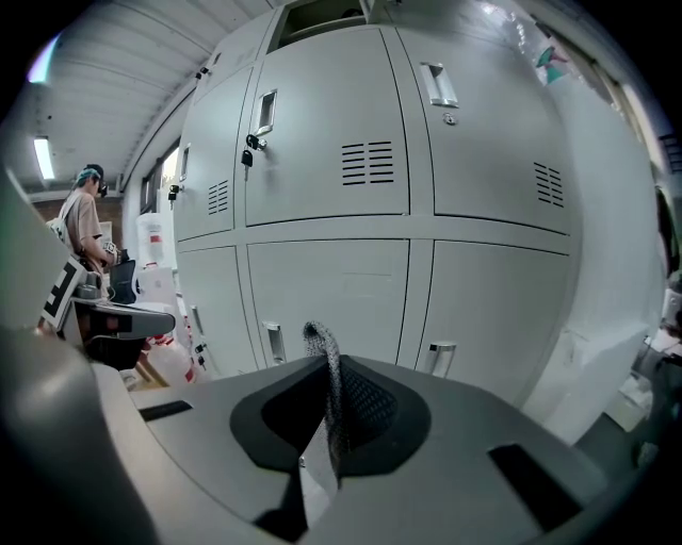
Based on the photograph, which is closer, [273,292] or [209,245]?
[273,292]

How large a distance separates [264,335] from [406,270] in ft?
0.93

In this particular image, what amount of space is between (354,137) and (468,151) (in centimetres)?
16.0

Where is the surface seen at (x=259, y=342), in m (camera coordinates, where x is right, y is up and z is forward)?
(-0.166, -0.142, 0.300)

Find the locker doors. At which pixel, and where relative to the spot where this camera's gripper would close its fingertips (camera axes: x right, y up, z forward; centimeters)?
(327,280), offset (-1.1, 4.3, 12.9)

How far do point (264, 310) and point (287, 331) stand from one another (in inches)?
2.26

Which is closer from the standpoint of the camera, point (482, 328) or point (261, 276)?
point (482, 328)

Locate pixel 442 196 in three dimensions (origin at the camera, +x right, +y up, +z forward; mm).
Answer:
(133, 101, 176)

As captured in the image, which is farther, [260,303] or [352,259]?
[260,303]

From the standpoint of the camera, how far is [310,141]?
7.93 inches

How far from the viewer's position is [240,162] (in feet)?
0.78

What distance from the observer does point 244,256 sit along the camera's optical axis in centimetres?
26.8

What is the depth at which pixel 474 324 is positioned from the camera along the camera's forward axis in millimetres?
191

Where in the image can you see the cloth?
[318,344]

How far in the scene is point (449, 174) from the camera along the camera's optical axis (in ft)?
0.55

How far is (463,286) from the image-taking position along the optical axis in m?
0.19

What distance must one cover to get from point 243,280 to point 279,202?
0.16 metres

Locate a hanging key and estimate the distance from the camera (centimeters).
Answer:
[246,153], 19.4 centimeters

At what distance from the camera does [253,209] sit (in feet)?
0.81

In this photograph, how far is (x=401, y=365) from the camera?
0.23 m
